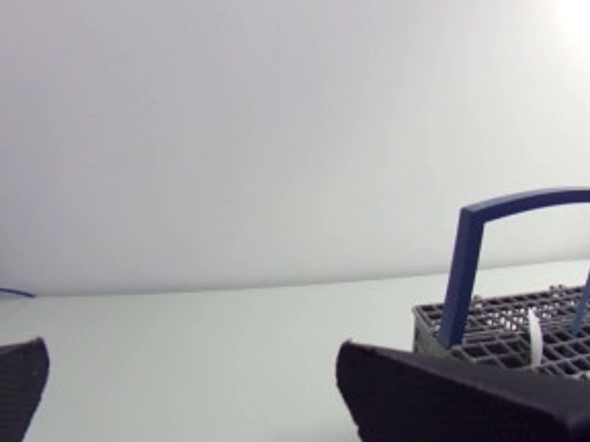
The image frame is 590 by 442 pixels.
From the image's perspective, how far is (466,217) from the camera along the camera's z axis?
0.274m

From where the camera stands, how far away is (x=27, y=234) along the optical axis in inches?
28.31

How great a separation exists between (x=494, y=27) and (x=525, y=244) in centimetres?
44.2

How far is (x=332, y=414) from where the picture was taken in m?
0.413

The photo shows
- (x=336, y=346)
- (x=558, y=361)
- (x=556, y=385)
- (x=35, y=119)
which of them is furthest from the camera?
(x=35, y=119)

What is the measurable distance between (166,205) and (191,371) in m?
0.344

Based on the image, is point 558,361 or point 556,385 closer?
point 556,385

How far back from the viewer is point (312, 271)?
0.830 metres

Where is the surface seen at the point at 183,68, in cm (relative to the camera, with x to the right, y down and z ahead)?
(-17.5, -25.3, 71.9)

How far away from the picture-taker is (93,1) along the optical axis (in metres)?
0.664

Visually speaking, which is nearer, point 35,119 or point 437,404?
point 437,404

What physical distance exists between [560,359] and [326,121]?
59.9 centimetres

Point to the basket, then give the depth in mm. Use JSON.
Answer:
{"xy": [554, 334], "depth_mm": 290}

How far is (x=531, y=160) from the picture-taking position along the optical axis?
2.891ft

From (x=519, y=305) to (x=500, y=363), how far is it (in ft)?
0.396

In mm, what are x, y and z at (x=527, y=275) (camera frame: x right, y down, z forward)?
(460, 99, 825)

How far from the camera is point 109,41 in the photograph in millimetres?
685

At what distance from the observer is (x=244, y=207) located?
784 mm
